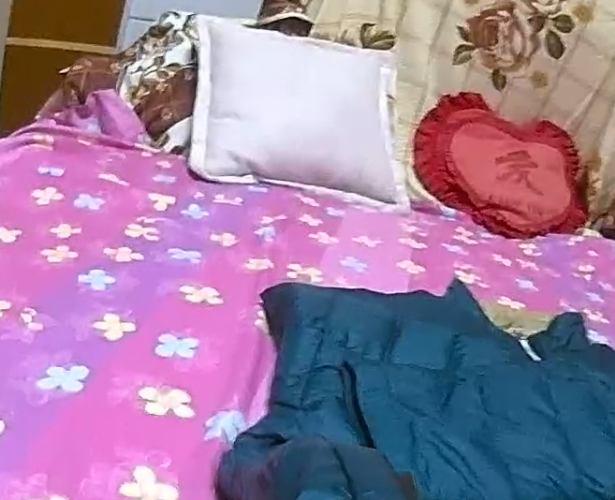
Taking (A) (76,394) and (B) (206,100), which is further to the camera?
(B) (206,100)

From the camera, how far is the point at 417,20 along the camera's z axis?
1.188 m

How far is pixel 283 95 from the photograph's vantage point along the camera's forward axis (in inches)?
40.14

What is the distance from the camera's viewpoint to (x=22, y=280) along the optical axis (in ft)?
1.686

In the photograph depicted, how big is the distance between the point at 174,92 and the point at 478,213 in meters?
0.681

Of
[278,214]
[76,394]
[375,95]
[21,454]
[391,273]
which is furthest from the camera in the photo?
[375,95]

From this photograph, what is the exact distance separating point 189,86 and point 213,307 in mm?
672

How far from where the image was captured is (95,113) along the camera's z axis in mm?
996

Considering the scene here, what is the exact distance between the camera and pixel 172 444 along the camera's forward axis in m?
0.363

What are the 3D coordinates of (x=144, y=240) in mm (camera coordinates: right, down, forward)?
(-191, -15, 659)

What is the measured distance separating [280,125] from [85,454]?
0.748 metres

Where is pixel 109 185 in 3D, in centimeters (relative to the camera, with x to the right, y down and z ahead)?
(-27.3, -9.5, 76.2)

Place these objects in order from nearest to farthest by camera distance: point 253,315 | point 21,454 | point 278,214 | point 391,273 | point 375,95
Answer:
1. point 21,454
2. point 253,315
3. point 391,273
4. point 278,214
5. point 375,95

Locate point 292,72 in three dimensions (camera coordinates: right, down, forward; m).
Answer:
(-0.031, -0.334, 1.047)

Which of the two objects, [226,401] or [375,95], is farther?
[375,95]

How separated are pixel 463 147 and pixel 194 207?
70.8cm

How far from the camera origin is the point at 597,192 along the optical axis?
4.104 feet

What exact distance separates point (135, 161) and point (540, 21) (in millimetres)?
931

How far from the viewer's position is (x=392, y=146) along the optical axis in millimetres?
1113

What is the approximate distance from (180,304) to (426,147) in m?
0.868

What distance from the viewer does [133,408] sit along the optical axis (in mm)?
387

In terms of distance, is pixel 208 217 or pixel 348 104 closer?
pixel 208 217

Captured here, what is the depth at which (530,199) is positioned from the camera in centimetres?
122.2
